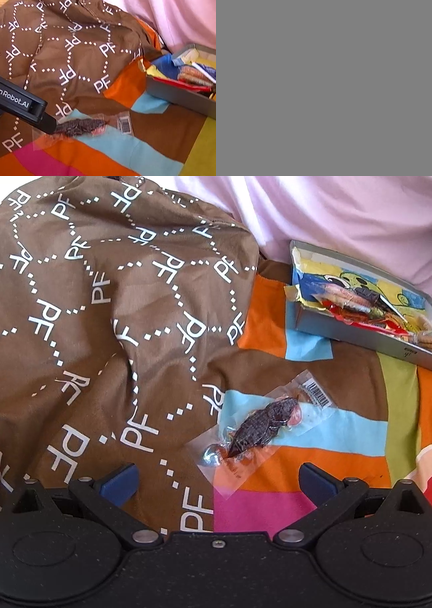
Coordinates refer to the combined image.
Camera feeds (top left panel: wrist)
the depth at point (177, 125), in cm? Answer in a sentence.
Seen from the camera, point (177, 125) lies at a depth of 29.2 cm.
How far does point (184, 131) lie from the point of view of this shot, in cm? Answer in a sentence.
The z-distance from the camera to point (184, 131) is 27.9 cm.
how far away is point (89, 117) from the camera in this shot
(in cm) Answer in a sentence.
The distance from the camera to point (89, 117) is 31.1 cm.
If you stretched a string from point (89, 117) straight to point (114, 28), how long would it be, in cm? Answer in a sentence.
The estimated distance from point (114, 28) to point (89, 117) is 20.3 cm.
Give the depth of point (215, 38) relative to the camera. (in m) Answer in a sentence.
The camera sees point (215, 38) at a depth of 0.457 m.
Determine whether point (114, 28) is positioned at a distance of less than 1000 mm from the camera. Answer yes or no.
Yes.
